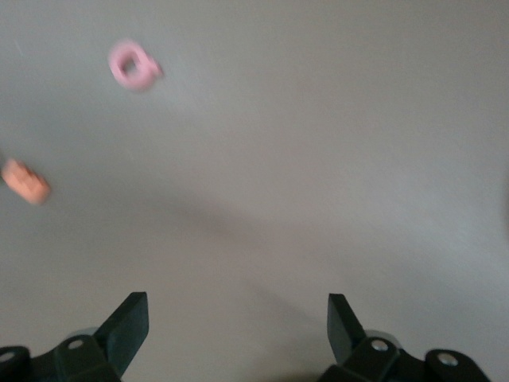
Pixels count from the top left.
[INFO] TCP to the orange letter along tool axis (meters): 0.105
[INFO] the orange letter side-to-side offset from the jaws (meters): 0.189 to the left
[INFO] vertical fingertip jog to the orange letter in wrist frame (meters): 0.064 up
